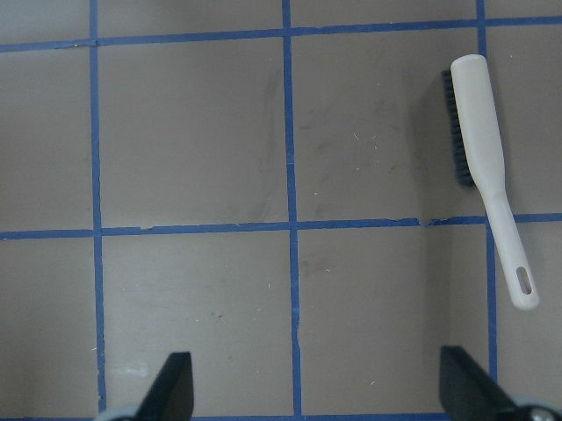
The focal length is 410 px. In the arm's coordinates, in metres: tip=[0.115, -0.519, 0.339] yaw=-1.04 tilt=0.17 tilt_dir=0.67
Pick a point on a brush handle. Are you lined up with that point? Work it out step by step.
Brush handle: at (515, 267)
Going straight down, the gripper lands at: (303, 277)
Error right in the image ~ 0.213 m
Error up in the image ~ 0.013 m
Image right, in the arm's axes = (cos(yaw), sin(yaw)) = (cos(-1.04), sin(-1.04)) = (0.506, -0.862)
Image up, in the arm's axes = (-sin(yaw), cos(yaw)) = (0.862, 0.506)
Move = error right * image right + error up * image up = 0.213 * (0.506, -0.862) + 0.013 * (0.862, 0.506) = (0.119, -0.177) m
New position = tip + move = (0.115, -0.519) + (0.119, -0.177) = (0.234, -0.696) m
Distance to move = sqrt(0.119**2 + (-0.177)**2) = 0.213 m
Lined up (within 0.02 m)? 0.213 >= 0.02, so no
